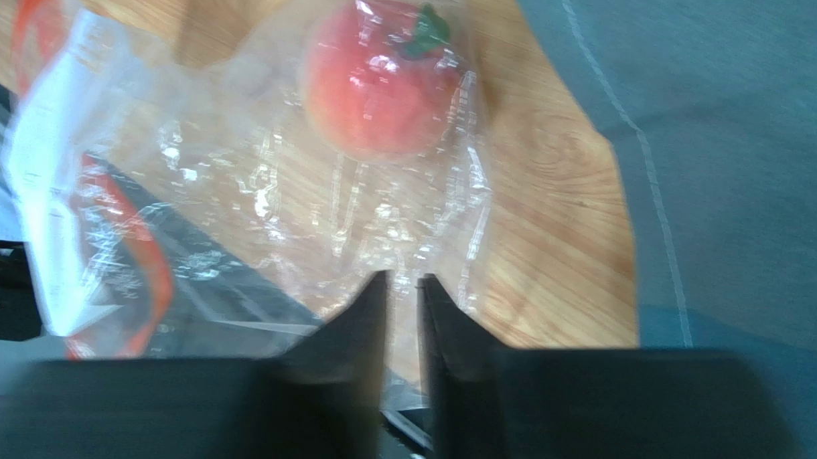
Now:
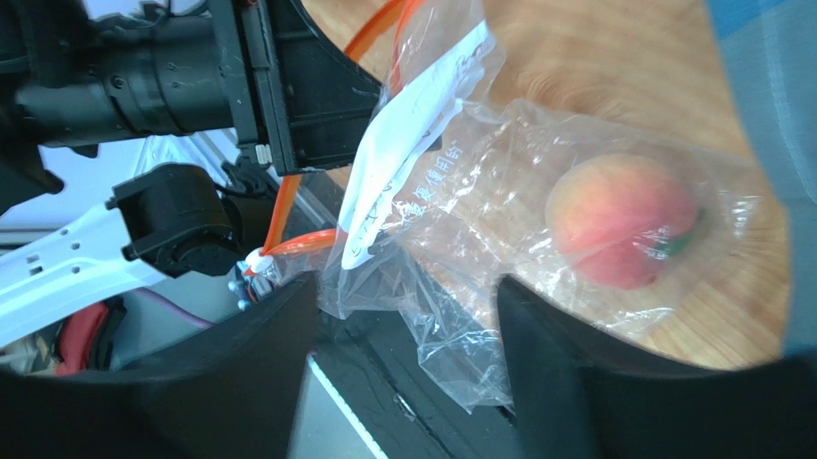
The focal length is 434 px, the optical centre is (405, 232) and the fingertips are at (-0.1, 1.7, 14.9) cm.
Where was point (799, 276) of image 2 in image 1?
[636, 223]
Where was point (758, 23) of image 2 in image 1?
out of view
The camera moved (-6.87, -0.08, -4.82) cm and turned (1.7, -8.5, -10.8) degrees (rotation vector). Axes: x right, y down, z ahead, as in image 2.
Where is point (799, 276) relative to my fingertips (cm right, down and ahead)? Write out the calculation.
Match in image 1: (636, 223)
Lens distortion: small
Corrected for the turn = (636, 223) rotated by (-1.7, 8.5, 10.8) degrees = (722, 290)
Shift in x = 722 - 799 = -77 px
Pixels from centre = 722 - 405 = 317 px
Depth = (focal length · move right - pixels from centre · move ahead) / shift = (434 · (-6.87) - 317 · (-4.82)) / (-77) = (-2981.58 - (-1527.94)) / (-77) = -1453.64 / (-77) = 18.9 cm
Right of the camera ≈ 17.4 cm
Down from the camera ≈ 1.9 cm
From the fingertips = (right, down, depth) - fingertips = (17.4, 1.9, 18.9) - (-0.1, 1.7, 14.9) = (17.5, 0.2, 4.0) cm
Between the fingers? no
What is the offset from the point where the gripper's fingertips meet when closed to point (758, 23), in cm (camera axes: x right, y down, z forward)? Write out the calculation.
Match in image 1: out of view, so can't triangulate
Depth ≈ 17.1 cm
Right of the camera ≈ 14.1 cm
Down from the camera ≈ -8.4 cm
From the fingertips = (right, down, depth) - fingertips = (14.1, -8.4, 17.1) - (-0.1, 1.7, 14.9) = (14.2, -10.1, 2.2) cm
Between the fingers? no
